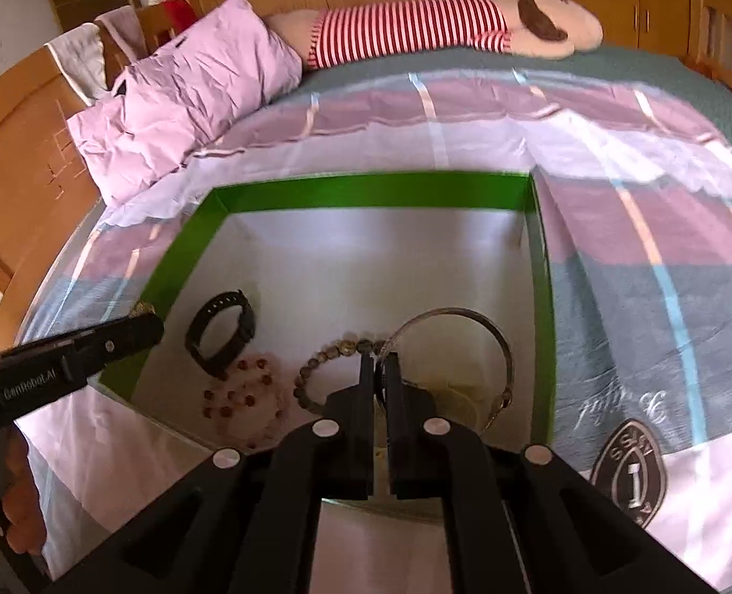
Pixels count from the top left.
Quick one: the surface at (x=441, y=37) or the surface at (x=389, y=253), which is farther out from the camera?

surface at (x=441, y=37)

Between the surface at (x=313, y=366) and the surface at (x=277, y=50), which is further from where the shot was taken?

surface at (x=277, y=50)

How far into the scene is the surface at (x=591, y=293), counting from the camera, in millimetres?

184

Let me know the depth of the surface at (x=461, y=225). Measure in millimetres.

234

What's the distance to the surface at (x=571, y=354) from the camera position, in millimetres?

179

